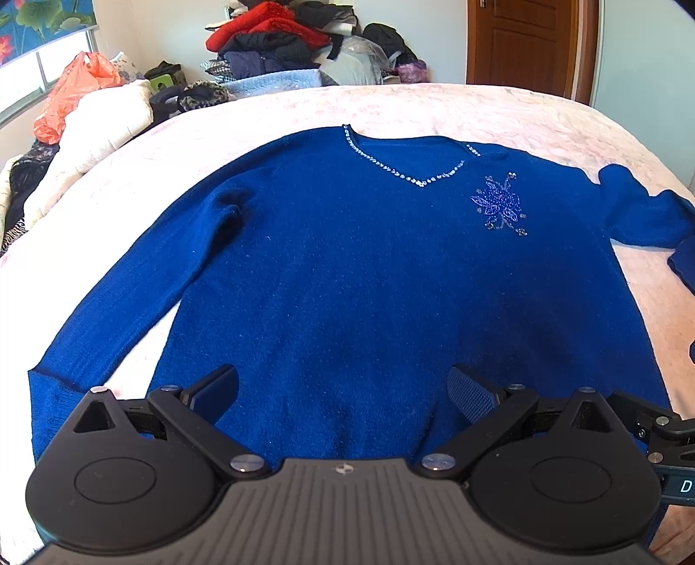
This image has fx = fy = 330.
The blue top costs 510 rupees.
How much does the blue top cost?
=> 510 rupees
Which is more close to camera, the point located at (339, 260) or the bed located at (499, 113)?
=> The point located at (339, 260)
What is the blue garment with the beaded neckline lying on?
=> A pale pink bed
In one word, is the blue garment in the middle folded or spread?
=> Spread
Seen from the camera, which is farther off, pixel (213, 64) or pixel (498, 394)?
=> Pixel (213, 64)
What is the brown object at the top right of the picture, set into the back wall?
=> It is a brown door.
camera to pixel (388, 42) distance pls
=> 158.2 centimetres
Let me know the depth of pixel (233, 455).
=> 6.3 centimetres
